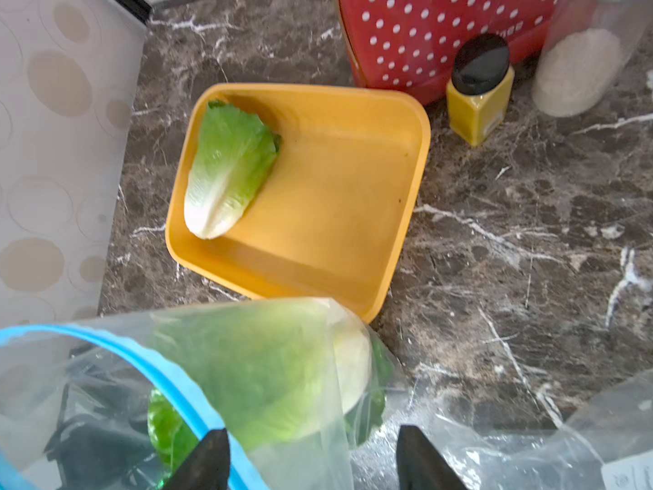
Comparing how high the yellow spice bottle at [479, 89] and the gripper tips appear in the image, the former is higher.
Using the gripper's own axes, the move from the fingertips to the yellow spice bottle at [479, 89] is 0.14 meters to the right, 0.10 meters up and 0.24 meters forward.
